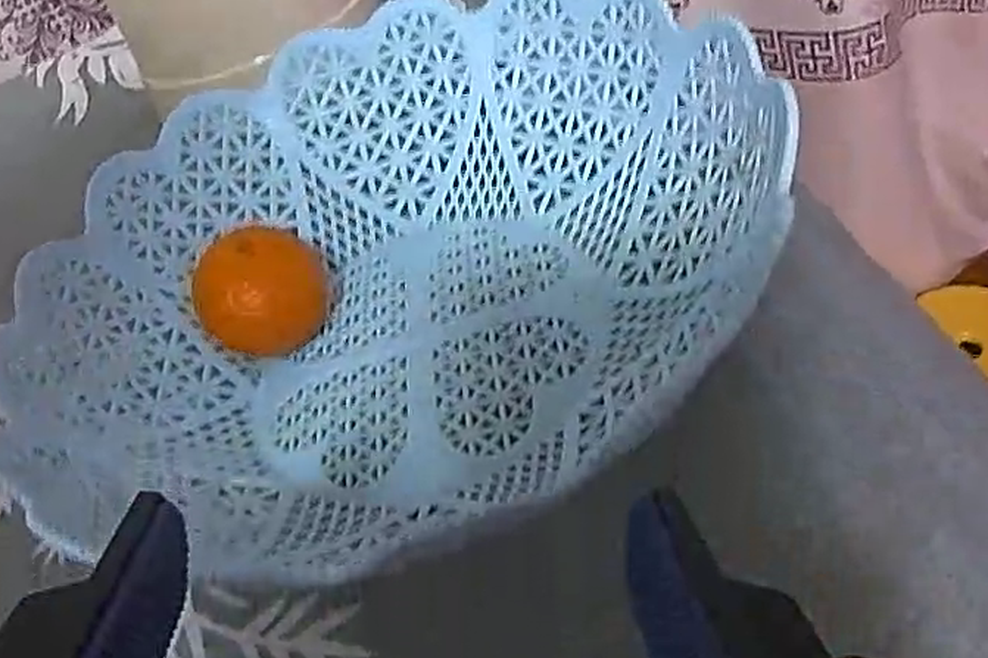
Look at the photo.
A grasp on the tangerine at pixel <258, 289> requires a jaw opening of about 1.6 inches.
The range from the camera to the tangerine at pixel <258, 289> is 9.9 inches.
